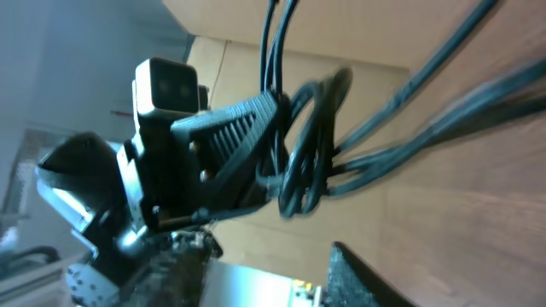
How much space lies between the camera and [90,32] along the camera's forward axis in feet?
7.597

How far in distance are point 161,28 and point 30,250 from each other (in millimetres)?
2504

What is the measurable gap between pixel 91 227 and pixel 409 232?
0.661 meters

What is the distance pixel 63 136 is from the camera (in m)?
2.204

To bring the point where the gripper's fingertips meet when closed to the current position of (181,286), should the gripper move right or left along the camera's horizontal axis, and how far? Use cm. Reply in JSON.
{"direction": "left", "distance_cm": 2.1}

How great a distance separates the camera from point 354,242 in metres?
0.906

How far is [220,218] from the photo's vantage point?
189 millimetres

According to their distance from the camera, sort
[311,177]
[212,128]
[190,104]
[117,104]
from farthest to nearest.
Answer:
[117,104] > [190,104] > [212,128] > [311,177]

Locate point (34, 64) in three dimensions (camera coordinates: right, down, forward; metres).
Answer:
(-1.650, -0.616, 1.915)

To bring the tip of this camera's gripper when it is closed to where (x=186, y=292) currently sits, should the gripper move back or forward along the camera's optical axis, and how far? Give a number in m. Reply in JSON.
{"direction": "back", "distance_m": 0.025}

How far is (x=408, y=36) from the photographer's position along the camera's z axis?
70.7 cm

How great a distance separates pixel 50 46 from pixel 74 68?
0.797 ft

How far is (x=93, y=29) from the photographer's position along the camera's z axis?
2.339 metres

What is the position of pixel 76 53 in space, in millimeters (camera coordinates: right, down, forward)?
(-1569, -801, 2212)

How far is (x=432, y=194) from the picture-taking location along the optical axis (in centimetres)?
57.7

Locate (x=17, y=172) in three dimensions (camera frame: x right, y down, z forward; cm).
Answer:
(-174.6, 14.0, 189.1)

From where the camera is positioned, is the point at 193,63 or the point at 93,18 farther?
the point at 93,18

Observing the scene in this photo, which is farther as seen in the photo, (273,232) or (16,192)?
(16,192)

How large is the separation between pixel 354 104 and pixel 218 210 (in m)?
0.872

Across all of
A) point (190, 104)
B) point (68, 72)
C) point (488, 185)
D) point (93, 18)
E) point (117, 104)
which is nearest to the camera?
point (190, 104)

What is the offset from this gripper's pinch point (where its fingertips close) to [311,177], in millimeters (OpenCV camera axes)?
(17, -24, 19)

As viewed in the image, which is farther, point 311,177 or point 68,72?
point 68,72

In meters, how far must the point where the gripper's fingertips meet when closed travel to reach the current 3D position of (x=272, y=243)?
0.888

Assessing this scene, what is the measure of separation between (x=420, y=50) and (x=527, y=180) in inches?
21.51

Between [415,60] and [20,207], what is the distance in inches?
100.49

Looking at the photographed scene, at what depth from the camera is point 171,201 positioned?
0.582 feet

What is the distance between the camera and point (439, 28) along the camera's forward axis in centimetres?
64.7
